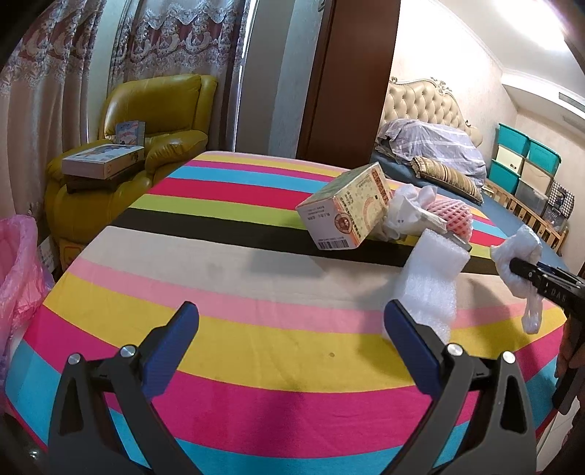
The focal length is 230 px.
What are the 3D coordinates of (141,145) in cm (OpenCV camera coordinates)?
(-86.3, -54.2, 99.2)

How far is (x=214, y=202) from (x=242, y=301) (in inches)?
6.45

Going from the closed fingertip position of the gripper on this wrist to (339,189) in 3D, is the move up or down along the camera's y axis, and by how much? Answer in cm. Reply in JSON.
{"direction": "up", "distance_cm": 7.9}

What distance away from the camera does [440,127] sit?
1.539 metres

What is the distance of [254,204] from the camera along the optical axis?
0.950 feet

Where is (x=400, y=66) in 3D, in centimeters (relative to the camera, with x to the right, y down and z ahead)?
(104.0, -167.5, 150.5)

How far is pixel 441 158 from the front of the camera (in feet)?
4.895

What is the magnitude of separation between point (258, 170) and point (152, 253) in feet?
0.883

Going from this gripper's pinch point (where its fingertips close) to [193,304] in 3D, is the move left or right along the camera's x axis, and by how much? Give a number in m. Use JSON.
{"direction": "left", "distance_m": 0.051}

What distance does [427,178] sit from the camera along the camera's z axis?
4.072 ft

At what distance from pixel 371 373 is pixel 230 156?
18.80 inches

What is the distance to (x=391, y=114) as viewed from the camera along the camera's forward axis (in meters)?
1.710

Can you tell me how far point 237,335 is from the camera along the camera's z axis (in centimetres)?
13.8

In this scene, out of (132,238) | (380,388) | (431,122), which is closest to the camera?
(380,388)

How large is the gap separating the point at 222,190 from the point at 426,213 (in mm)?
267

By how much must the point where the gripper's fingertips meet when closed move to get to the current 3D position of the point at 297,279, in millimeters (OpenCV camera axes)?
(5, -1, 60)

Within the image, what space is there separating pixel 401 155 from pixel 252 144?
111.2 cm

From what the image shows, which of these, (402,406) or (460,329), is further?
(460,329)

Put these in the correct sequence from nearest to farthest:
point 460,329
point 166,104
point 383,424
point 383,424 < point 460,329 < point 166,104

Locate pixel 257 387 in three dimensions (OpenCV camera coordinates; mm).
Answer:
(-21, 86, 110)

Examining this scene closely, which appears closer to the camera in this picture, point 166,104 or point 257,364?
point 257,364

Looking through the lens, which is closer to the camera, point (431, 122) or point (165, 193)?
point (165, 193)

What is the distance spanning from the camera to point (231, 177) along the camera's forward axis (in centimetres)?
35.8

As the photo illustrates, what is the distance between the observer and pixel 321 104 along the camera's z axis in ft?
2.071

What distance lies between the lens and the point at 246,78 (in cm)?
117.3

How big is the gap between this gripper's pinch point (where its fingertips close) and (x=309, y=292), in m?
0.052

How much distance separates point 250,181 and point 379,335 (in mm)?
296
